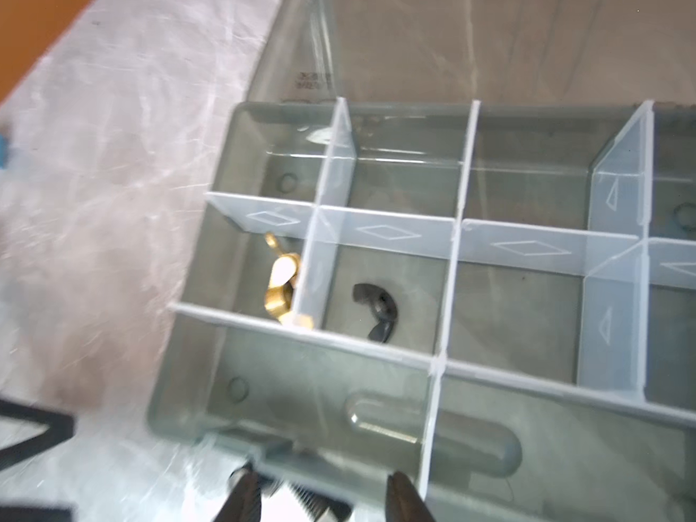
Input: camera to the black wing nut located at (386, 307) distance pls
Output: 8.5 inches
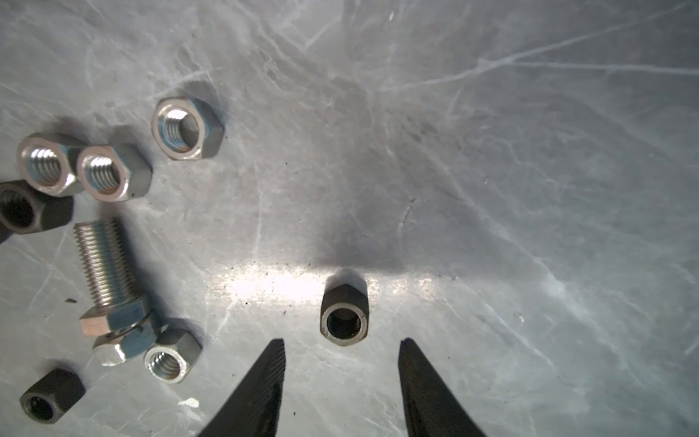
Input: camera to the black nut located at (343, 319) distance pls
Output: 4.9 inches
